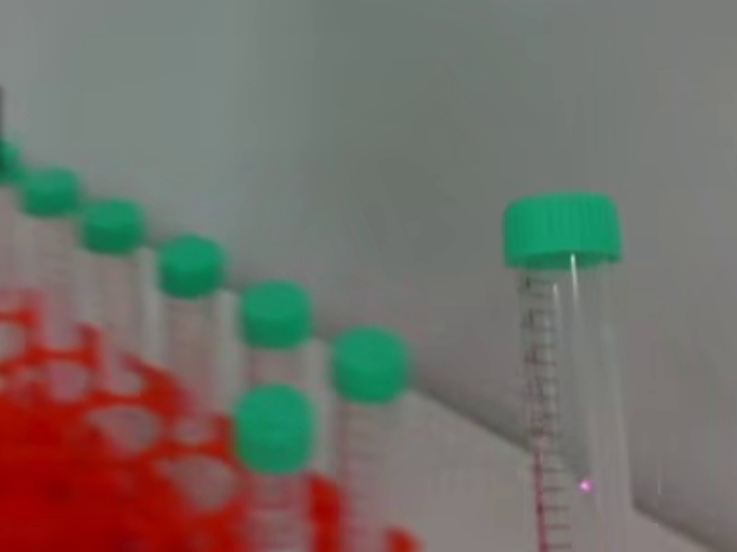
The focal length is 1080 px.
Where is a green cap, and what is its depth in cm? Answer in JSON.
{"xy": [270, 416], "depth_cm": 28.5}
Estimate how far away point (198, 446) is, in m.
0.383
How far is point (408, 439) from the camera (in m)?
0.473
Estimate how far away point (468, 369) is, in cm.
48.8
